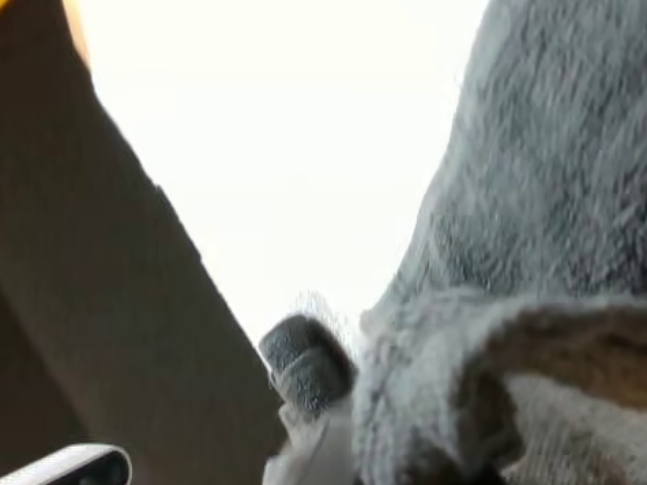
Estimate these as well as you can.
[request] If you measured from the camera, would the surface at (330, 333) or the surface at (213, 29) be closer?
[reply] surface at (213, 29)
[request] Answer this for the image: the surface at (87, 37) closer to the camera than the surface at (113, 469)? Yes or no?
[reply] no
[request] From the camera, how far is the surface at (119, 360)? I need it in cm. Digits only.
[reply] 112
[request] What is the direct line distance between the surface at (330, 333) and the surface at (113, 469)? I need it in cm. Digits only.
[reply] 13
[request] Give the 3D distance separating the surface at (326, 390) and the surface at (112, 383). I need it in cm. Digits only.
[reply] 75
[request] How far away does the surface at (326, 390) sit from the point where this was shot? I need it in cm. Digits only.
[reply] 42
